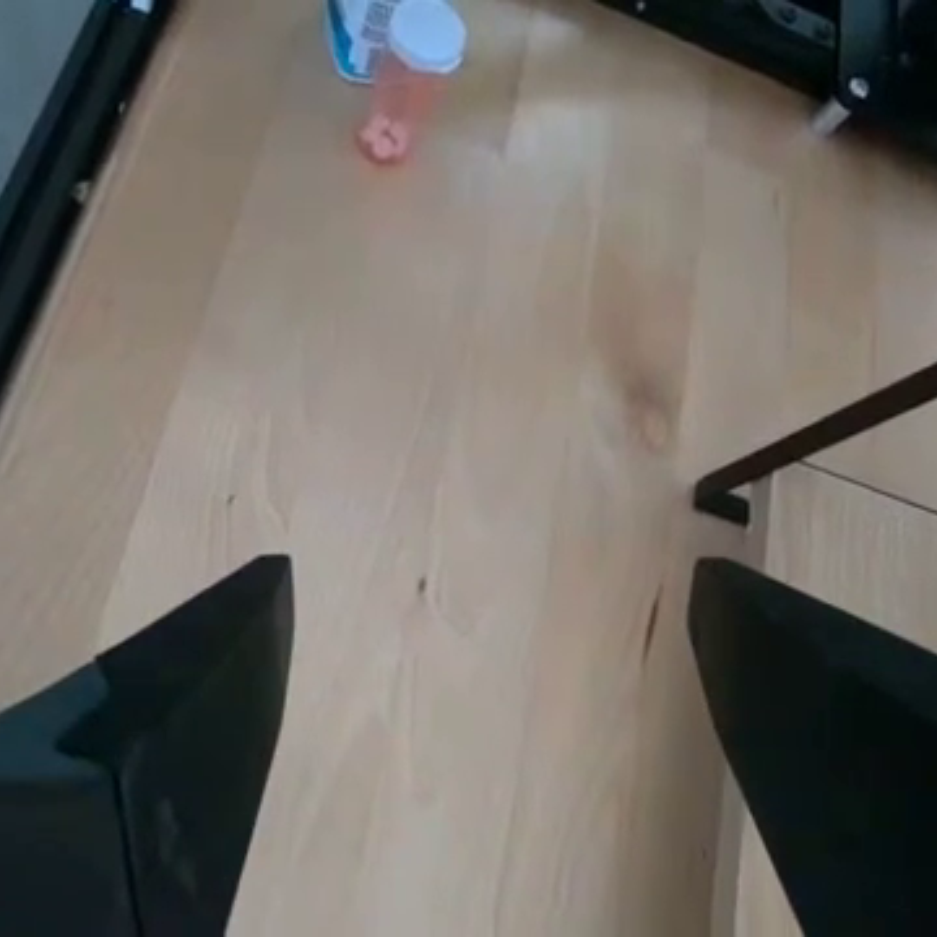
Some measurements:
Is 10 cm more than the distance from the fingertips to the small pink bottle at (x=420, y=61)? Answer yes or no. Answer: no
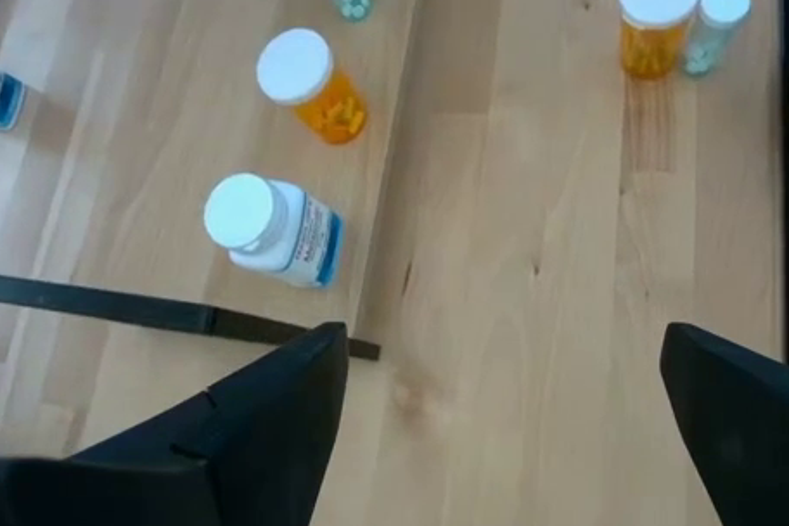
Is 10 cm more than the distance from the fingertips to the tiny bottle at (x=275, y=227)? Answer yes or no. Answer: no
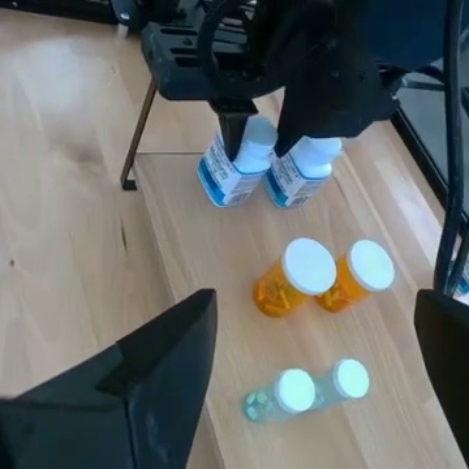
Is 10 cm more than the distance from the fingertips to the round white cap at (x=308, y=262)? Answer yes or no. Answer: no
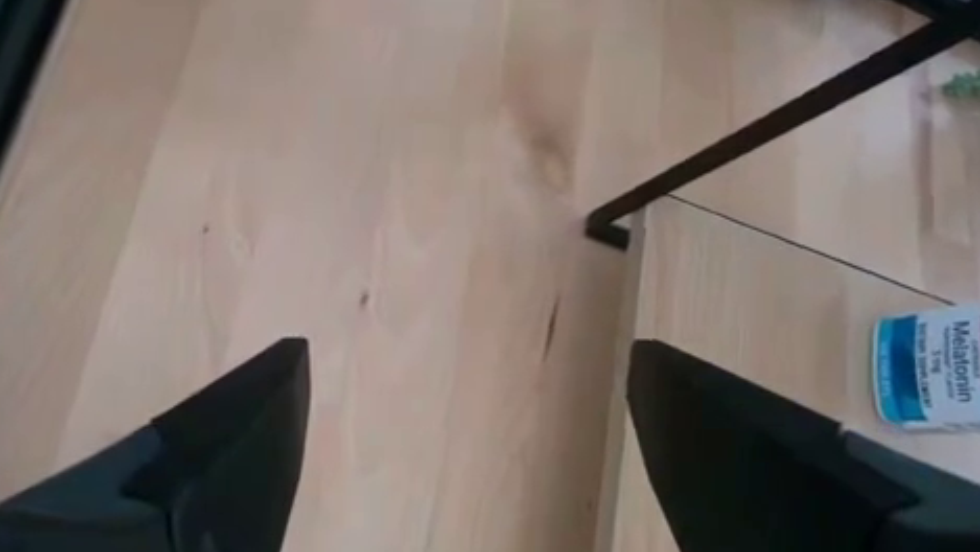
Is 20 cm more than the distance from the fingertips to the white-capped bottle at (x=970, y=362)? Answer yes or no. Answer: no
